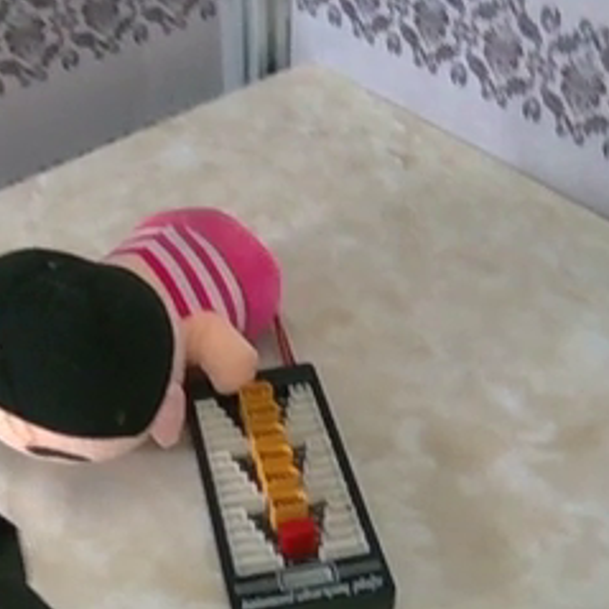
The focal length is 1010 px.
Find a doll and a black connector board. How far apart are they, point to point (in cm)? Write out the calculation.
Doll: at (108, 342), depth ≈ 42.6 cm
Black connector board: at (291, 503), depth ≈ 43.3 cm
Difference across the image ≈ 10.4 cm
Depth difference = 43.3 - 42.6 = 0.7 cm
Distance = sqrt(difference across the image^2 + depth difference^2) = sqrt(10.4^2 + 0.7^2) = 10.4 cm
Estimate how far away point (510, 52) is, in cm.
60.1
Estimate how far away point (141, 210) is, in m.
0.636
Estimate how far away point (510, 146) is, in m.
0.634
